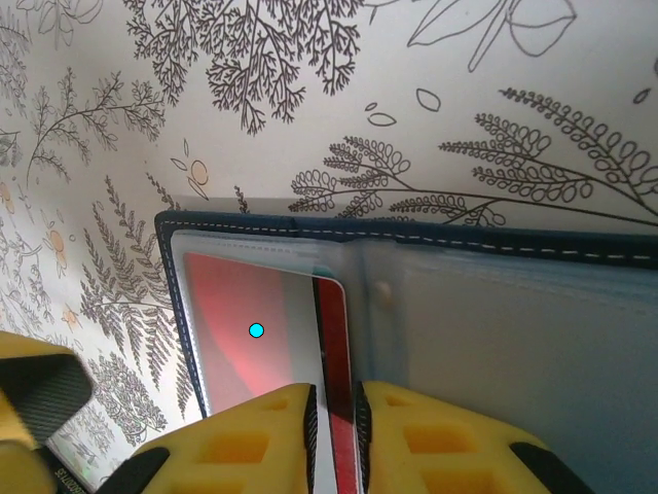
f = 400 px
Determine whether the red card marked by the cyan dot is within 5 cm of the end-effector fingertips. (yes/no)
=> Yes.
